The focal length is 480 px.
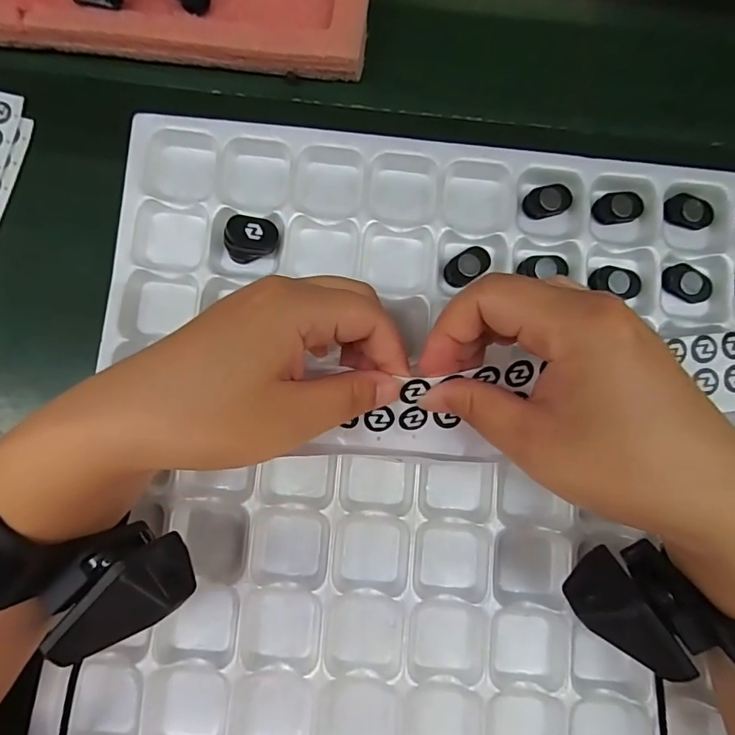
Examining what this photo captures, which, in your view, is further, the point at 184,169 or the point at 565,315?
the point at 184,169

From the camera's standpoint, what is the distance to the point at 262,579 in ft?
0.848

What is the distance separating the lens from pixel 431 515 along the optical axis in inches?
10.58

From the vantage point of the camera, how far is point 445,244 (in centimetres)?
28.8

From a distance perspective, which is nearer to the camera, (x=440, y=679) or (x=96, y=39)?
(x=440, y=679)

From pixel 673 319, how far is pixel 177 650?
13.24 inches

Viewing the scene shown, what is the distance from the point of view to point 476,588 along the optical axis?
0.266 m

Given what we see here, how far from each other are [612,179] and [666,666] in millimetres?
258

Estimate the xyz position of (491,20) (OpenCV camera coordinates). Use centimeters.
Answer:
(8.4, -23.5, 32.2)

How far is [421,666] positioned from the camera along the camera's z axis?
25.8cm

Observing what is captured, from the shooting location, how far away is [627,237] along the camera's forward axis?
0.977 ft

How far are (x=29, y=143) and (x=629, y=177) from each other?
1.198 ft

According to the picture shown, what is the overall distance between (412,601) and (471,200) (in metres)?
0.236

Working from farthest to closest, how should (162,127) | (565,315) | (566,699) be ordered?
(162,127), (566,699), (565,315)

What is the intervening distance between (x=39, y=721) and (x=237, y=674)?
4.01 inches

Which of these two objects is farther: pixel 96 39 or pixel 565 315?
pixel 96 39

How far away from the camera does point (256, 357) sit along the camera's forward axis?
17.0 centimetres

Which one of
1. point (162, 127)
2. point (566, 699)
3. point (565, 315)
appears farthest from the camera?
point (162, 127)

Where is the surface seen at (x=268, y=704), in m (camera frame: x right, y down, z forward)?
(-0.053, 0.180, 0.254)

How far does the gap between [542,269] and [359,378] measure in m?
0.149

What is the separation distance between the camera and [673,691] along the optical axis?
265mm

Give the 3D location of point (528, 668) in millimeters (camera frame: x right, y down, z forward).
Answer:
(88, 166, 262)

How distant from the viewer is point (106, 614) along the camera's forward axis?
19.2cm
